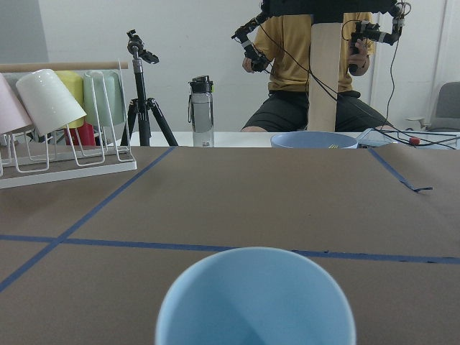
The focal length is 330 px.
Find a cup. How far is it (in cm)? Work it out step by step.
Pixel: (52, 107)
Opposite edges: (36, 71), (63, 126)
Size in pixels = sqrt((63 - 36)^2 + (126 - 71)^2) = 61 px
True size: about 9.0 cm
Distance = focal length * true size / size in pixels = 330 * 9.0 / 61 = 48.7 cm
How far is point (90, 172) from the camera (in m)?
0.542
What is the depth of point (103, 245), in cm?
33.2
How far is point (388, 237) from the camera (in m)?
0.334
